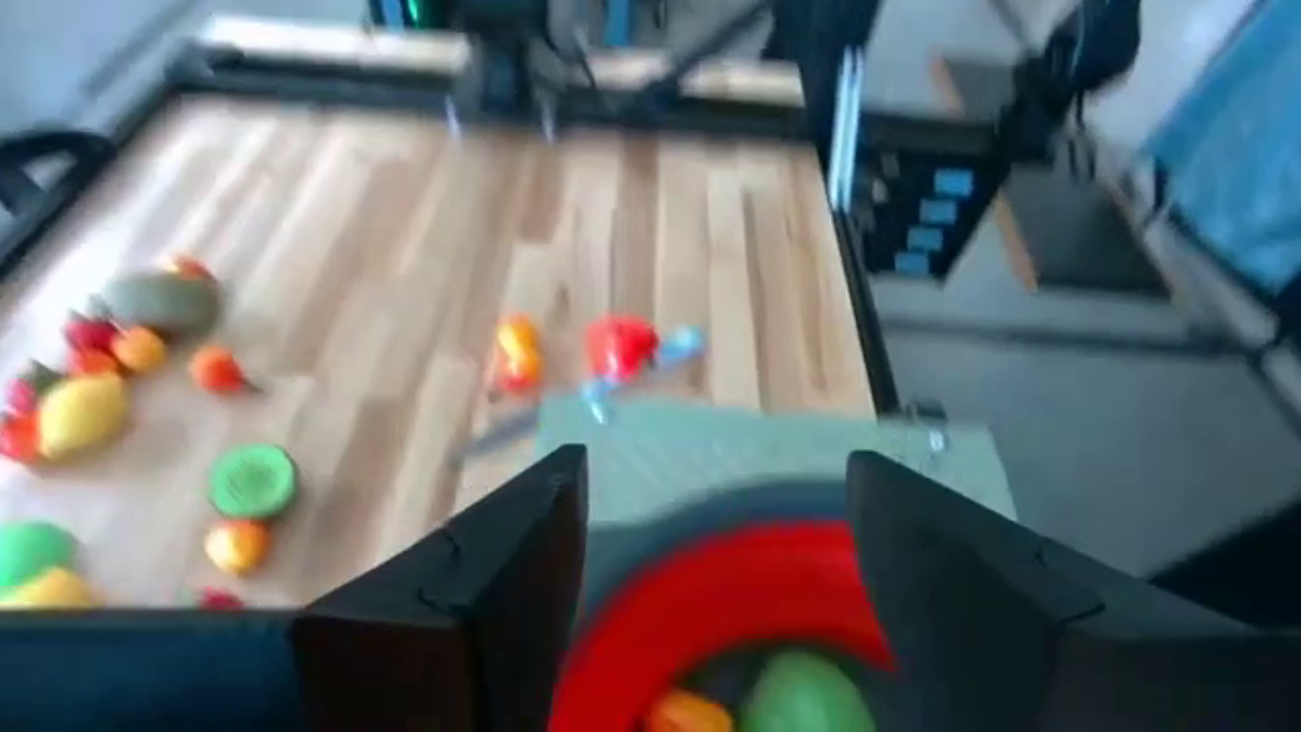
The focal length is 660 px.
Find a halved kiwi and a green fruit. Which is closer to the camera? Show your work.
Halved kiwi: at (255, 474), depth ≈ 42.2 cm
Green fruit: at (806, 698), depth ≈ 22.5 cm
Depths: 22.5 < 42.2
Closer to the camera: green fruit
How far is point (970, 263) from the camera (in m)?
1.989
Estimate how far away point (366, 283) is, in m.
0.575
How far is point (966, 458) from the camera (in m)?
0.332
